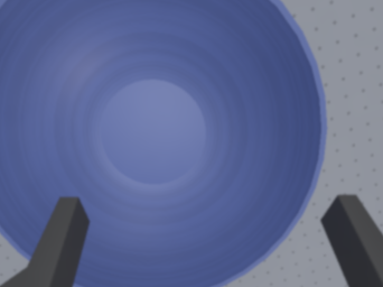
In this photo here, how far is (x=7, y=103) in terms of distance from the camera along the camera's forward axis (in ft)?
0.489

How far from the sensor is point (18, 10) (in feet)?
0.422

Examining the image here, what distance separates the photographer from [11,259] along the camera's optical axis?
0.692 feet

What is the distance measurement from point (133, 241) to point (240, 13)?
157 millimetres

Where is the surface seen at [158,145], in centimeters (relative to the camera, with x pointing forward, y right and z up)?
(20.0, -2.5, -0.2)

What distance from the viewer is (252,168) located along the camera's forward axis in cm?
18.6

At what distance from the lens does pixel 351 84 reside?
207 millimetres

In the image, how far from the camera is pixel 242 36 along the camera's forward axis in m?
0.158

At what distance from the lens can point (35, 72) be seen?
0.156 meters

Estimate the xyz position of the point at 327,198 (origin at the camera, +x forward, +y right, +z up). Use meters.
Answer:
(0.223, 0.112, -0.047)

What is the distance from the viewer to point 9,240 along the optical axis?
14.0 centimetres

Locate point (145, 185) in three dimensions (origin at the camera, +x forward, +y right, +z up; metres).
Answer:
(0.204, -0.036, -0.033)

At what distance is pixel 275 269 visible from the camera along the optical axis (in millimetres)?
232

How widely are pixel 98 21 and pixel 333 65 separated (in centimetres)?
16.3
